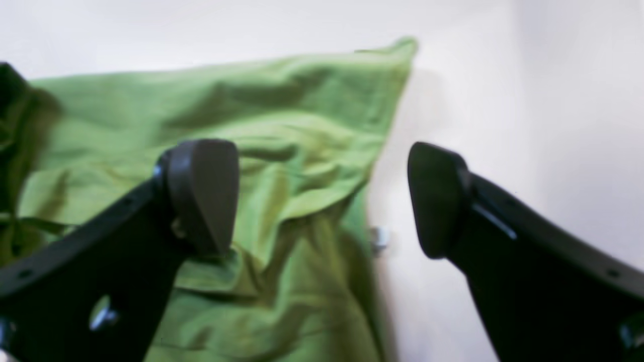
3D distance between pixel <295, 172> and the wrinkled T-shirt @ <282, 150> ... 1.4 cm
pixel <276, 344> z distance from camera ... 13.9 cm
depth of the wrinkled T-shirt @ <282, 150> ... 15.9 cm
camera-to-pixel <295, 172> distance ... 15.9 cm
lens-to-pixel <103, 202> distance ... 13.1 cm
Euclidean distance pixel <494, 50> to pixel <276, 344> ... 22.2 cm
